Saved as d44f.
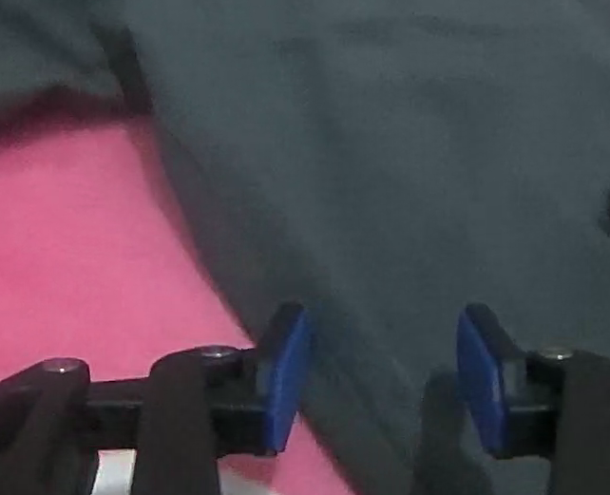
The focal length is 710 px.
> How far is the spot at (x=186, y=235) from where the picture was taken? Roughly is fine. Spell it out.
One hundred ninety-five millimetres
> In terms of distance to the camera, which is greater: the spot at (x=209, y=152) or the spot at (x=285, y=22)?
The spot at (x=285, y=22)
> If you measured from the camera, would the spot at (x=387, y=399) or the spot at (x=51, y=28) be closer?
The spot at (x=387, y=399)
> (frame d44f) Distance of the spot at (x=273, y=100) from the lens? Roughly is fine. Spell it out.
Two hundred twenty millimetres
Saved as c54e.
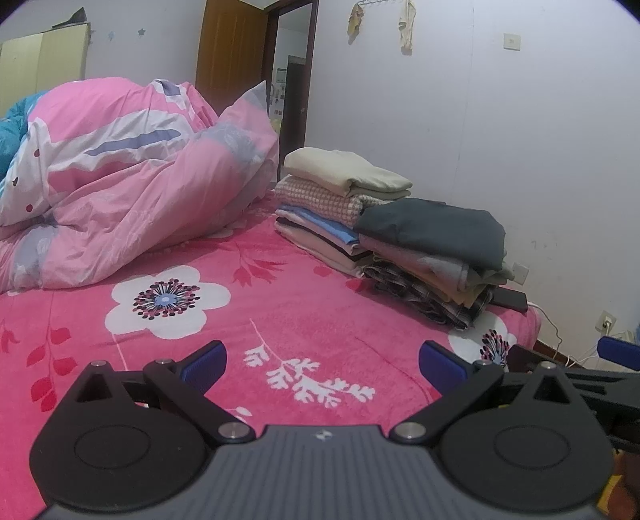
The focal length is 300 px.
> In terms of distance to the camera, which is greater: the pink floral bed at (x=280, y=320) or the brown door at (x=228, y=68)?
The brown door
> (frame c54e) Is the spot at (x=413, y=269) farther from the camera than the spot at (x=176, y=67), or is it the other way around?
The spot at (x=176, y=67)
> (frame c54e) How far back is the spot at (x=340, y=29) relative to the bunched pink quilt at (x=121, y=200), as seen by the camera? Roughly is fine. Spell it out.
Nine hundred seventy-three millimetres
